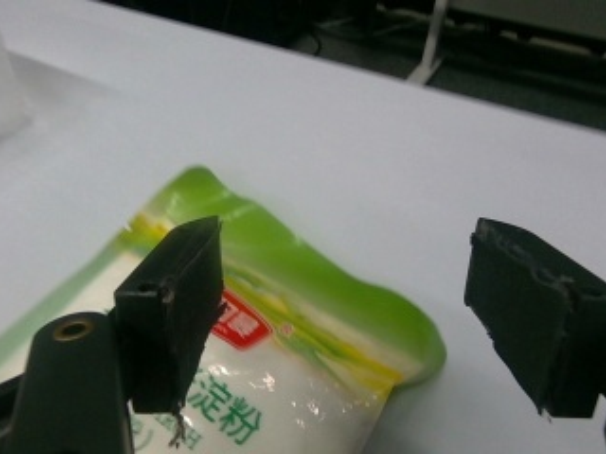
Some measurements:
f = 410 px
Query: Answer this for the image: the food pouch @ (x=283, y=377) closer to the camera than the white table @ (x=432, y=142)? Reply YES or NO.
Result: YES
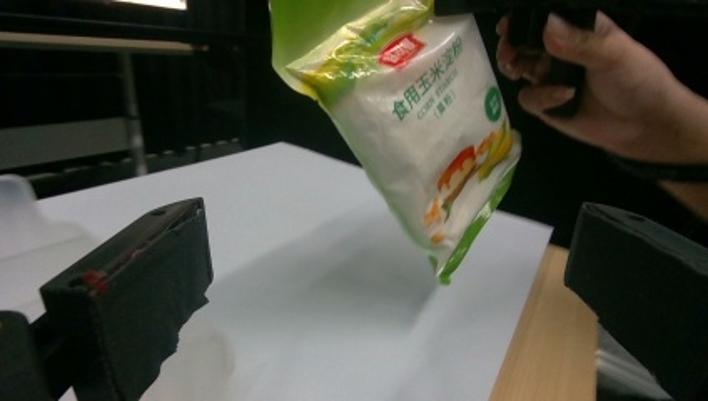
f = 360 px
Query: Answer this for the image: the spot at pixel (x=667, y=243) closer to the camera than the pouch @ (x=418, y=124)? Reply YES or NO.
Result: YES
